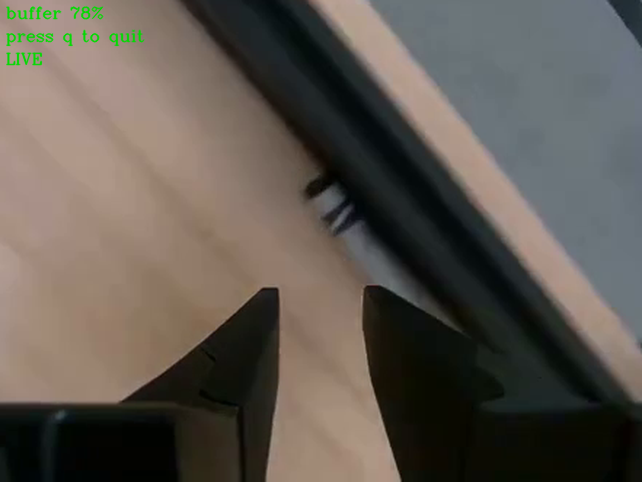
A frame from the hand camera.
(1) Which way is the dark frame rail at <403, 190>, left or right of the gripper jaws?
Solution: right
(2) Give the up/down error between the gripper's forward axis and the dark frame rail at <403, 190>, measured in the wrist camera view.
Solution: 2.1 centimetres up
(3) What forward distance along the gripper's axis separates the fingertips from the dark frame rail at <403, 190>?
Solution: around 1.9 centimetres
